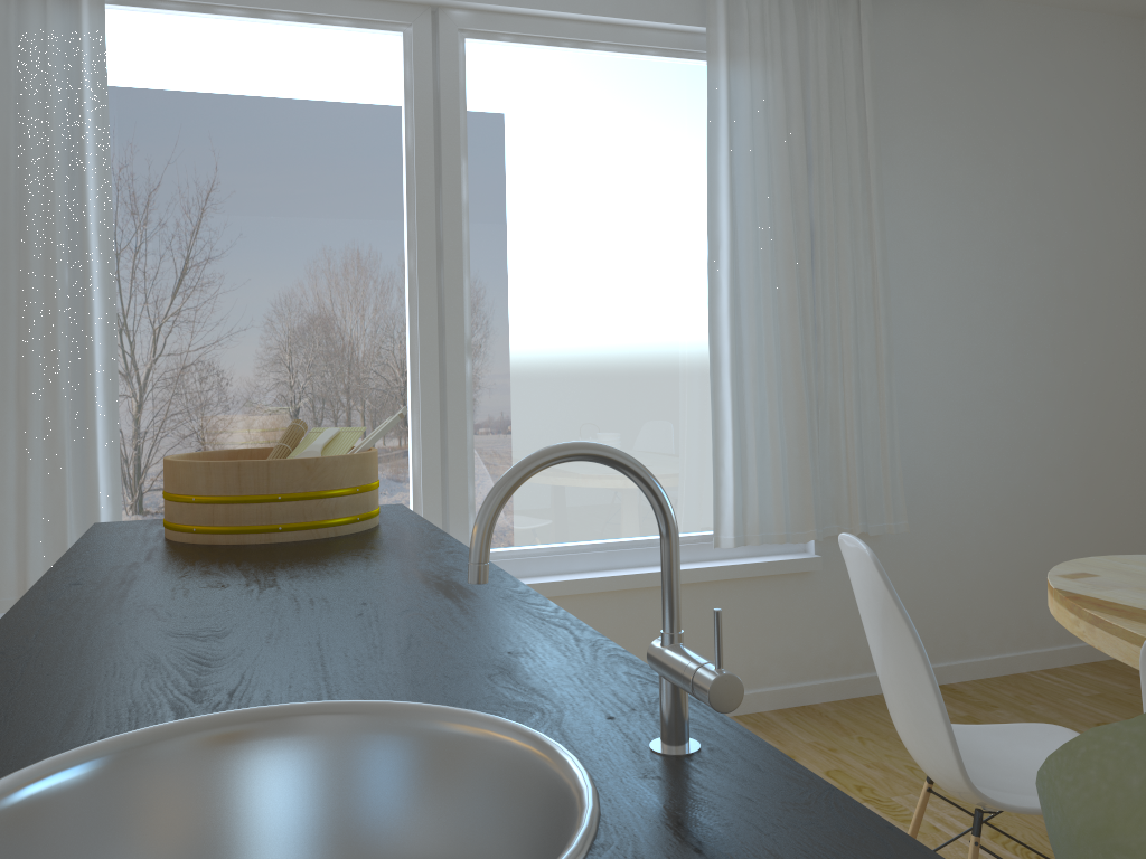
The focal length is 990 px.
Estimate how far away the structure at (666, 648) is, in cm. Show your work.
Edges: (501, 477), (742, 700)
Real size ≈ 21.3 cm
Size in the image = sqrt((742 - 501)^2 + (700 - 477)^2) = 328 px
Distance = focal length * real size / size in the image = 990 * 21.3 / 328 = 64.3 cm
